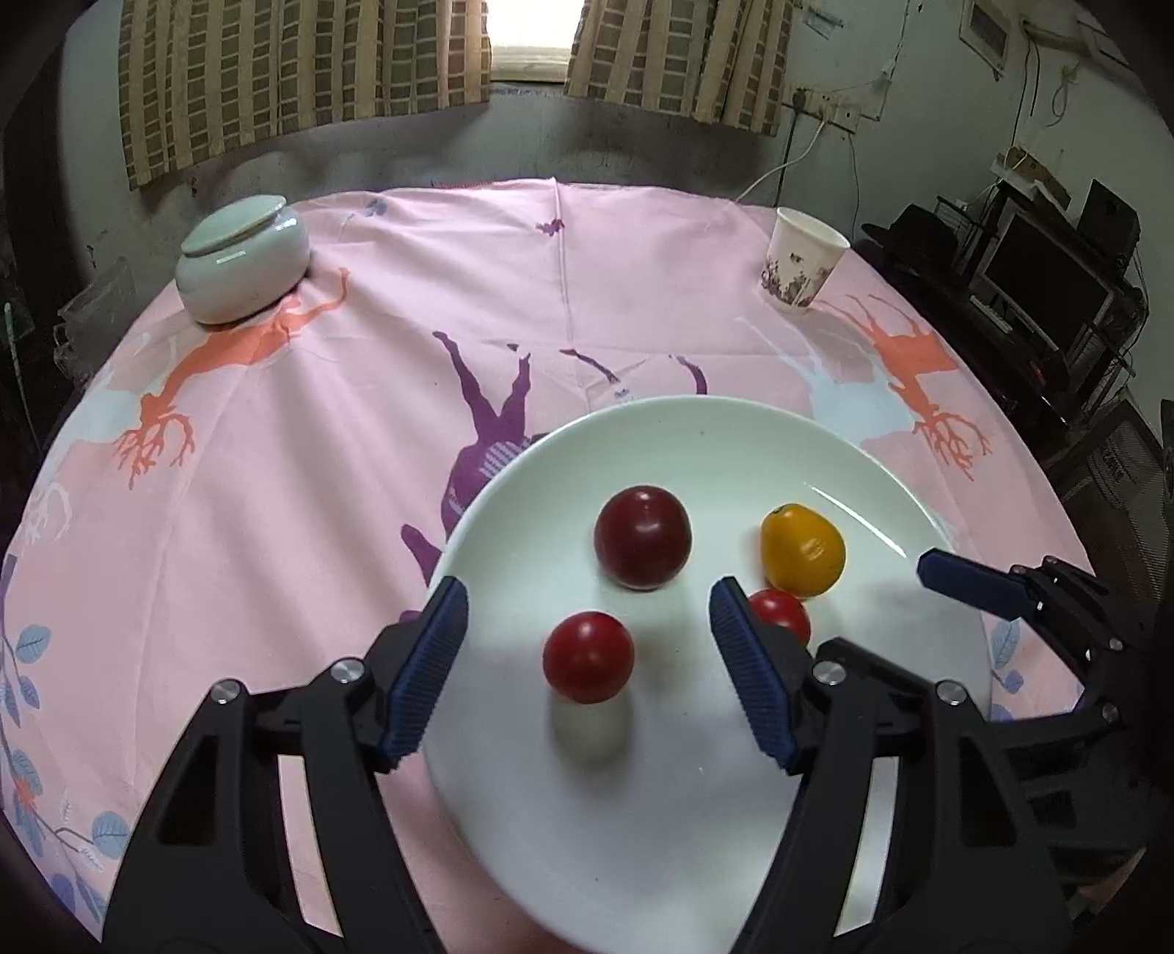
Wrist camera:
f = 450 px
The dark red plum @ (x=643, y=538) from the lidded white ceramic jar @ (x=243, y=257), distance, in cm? 37.1 centimeters
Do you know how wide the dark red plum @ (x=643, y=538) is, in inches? 1.5 inches
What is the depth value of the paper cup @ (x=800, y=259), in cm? 32.4 centimeters
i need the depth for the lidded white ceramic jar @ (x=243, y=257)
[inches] 10.2 inches
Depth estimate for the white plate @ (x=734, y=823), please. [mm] 124 millimeters
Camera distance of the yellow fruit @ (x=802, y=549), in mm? 169 millimeters
